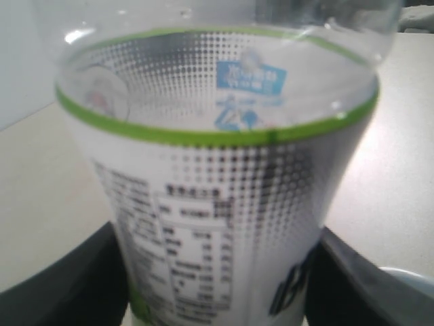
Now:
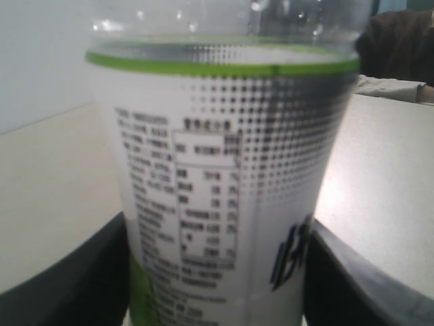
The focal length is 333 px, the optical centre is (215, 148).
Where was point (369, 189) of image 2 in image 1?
[380, 144]
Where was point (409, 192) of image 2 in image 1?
[426, 143]
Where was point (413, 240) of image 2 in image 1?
[424, 201]
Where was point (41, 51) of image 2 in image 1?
[20, 30]
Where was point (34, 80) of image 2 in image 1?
[19, 63]
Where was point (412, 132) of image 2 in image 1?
out of view
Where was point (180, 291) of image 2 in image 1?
moved
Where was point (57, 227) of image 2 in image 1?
[49, 221]
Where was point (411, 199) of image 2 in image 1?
[428, 151]
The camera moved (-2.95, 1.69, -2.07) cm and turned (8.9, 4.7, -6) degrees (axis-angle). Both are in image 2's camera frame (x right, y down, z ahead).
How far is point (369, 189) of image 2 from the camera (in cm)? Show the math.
Same point in image 1: (380, 144)
Lens distortion: small
With the camera's turn undone = (380, 144) rotated by (-8.9, -4.7, 6) degrees = (346, 211)
Parallax in x = 346 − 369 = -23 px
Pixels from centre = 346 − 215 = 131 px
Depth = (focal length × move right − pixels from centre × move ahead) / parallax = (333 × (-2.95) − 131 × (-2.07)) / (-23) = (-982.35 − (-271.17)) / (-23) = -711.18 / (-23) = 30.9 cm
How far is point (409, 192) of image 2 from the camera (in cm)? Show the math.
Same point in image 1: (426, 143)
Lens distortion: small
With the camera's turn undone = (426, 143) rotated by (-8.9, -4.7, 6) degrees = (389, 214)
Parallax in y = 214 − 192 = 22 px
Pixels from centre = 214 − 148 = 66 px
Depth = (focal length × move down − pixels from centre × move ahead) / parallax = (333 × 1.69 − 66 × (-2.07)) / 22 = (562.77 − (-136.62)) / 22 = 699.39 / 22 = 31.8 cm
